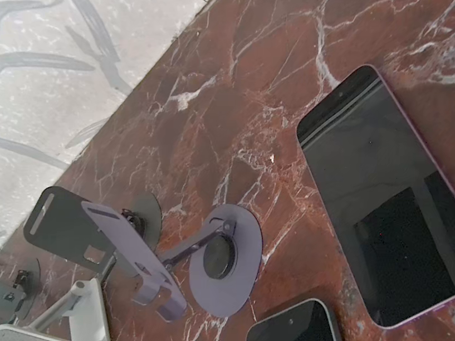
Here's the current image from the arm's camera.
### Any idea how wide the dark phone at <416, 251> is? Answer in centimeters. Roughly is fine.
Roughly 7 centimeters.

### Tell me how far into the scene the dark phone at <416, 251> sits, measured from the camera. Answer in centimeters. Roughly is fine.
Roughly 20 centimeters.

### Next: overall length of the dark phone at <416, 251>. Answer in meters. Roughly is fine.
Roughly 0.14 meters.

